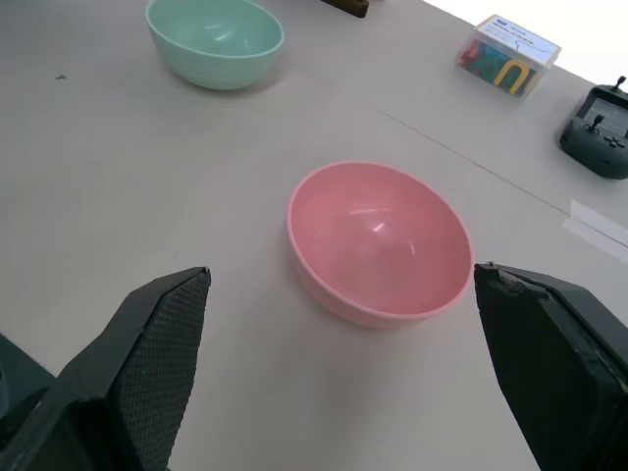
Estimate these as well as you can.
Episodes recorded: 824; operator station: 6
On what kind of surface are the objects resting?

The objects are resting on a flat, pale surface.

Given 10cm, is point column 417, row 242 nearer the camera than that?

No

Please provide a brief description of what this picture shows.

The picture shows a pink bowl between two dark gripper fingers, with a light green bowl, a small clear box with colourful contents and a dark device with small sticks farther away.

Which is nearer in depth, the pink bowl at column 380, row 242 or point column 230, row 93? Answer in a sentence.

In this photo, of the pink bowl at column 380, row 242 and point column 230, row 93, the one closer to the camera is the pink bowl at column 380, row 242.

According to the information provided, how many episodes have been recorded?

824 episodes

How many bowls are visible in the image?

Two bowls are visible.

